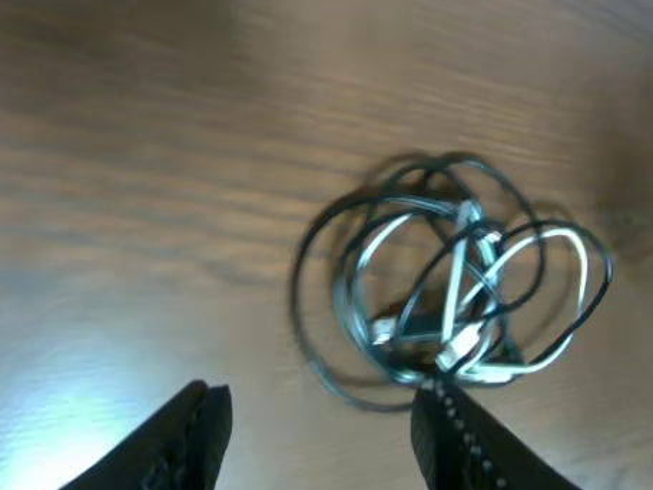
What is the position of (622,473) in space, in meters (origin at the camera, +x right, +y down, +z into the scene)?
(0.271, 0.209, 0.423)

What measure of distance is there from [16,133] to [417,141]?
0.656 feet

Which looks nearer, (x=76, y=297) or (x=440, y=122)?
(x=76, y=297)

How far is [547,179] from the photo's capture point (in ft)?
1.106

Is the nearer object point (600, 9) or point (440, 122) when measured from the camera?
point (440, 122)

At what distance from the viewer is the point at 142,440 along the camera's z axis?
2.68 inches

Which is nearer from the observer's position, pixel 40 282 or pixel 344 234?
pixel 40 282

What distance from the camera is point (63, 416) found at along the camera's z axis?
19.4 cm

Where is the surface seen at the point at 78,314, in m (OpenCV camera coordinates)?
(-0.104, 0.029, 0.193)

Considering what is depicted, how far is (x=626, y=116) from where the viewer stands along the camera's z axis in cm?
38.2

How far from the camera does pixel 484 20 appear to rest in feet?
0.969

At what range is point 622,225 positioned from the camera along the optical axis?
0.391 meters

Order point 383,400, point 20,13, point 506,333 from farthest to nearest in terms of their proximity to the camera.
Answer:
point 506,333 > point 383,400 > point 20,13

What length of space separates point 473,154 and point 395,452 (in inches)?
7.61

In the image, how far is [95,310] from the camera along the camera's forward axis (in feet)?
0.645

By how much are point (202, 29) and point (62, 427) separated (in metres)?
0.184

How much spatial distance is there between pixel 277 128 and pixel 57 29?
99mm

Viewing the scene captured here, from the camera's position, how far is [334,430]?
0.262 m

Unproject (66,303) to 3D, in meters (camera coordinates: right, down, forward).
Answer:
(-0.107, 0.024, 0.191)

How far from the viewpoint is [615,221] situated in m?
0.385

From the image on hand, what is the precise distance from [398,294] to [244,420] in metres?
0.112

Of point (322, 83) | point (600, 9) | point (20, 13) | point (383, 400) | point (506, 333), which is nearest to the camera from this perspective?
point (20, 13)

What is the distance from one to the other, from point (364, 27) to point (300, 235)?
11.9 cm
